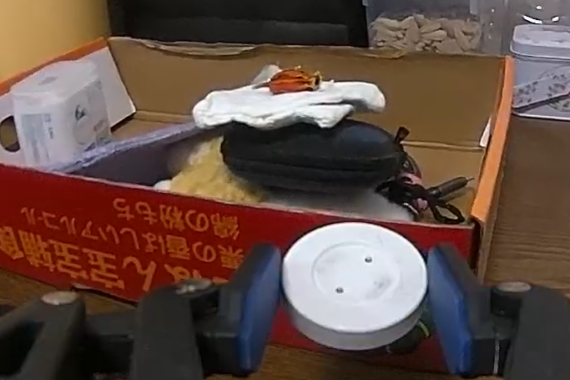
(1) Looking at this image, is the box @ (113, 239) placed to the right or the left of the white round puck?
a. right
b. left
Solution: b.
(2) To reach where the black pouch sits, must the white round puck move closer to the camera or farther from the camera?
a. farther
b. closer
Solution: a.
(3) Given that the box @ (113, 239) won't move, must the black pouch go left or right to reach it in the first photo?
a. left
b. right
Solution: a.
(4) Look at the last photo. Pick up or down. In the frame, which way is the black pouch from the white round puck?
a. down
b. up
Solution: b.
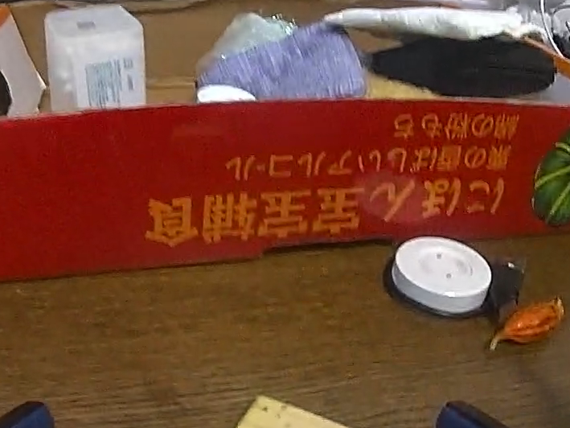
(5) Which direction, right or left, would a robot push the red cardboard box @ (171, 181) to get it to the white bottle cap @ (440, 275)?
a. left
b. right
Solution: b.
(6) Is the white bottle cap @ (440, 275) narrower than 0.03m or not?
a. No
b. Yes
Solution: a.
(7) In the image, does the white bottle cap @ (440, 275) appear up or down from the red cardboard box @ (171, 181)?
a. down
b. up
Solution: a.
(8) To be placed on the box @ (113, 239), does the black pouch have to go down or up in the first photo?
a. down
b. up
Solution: a.
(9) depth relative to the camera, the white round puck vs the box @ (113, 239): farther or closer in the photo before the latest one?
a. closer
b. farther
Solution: a.
